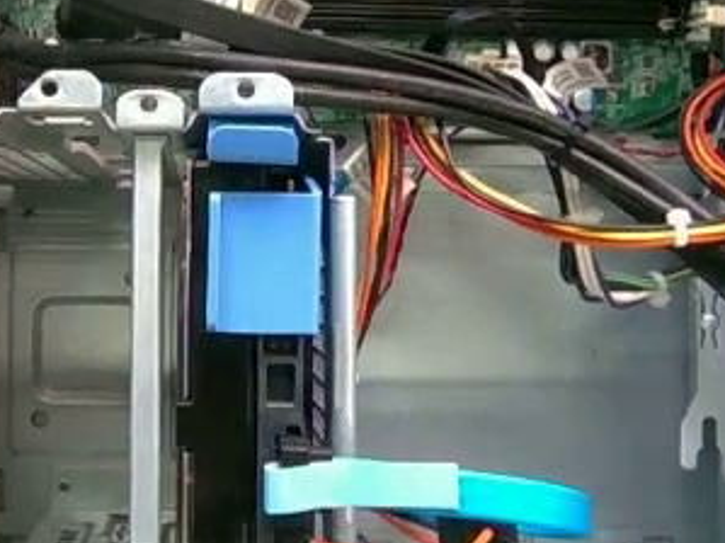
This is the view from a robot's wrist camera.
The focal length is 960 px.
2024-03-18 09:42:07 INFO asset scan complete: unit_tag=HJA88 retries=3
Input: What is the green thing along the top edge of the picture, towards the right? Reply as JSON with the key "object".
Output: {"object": "circuit board"}
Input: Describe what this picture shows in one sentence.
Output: It shows the inside of an open computer case, with a metal frame, blue plastic parts, a green circuit board and bundles of coloured and black cables.
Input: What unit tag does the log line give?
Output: HJA88
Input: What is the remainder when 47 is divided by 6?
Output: The remainder is 5.
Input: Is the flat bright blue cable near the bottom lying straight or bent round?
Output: Bent round in a loop
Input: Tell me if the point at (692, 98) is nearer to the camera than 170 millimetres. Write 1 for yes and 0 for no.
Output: 0
